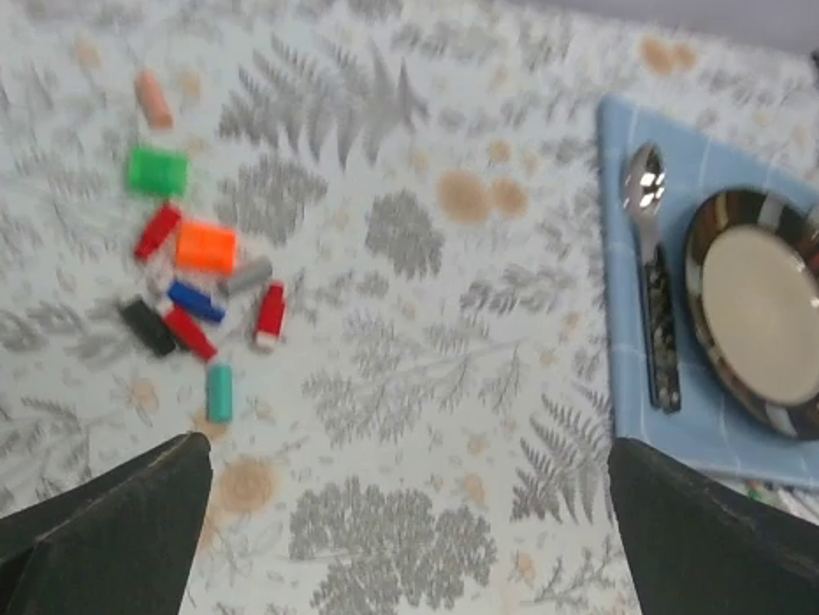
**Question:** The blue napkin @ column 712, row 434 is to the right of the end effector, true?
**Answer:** Yes

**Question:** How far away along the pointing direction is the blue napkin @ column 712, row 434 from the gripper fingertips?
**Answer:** 21.7 cm

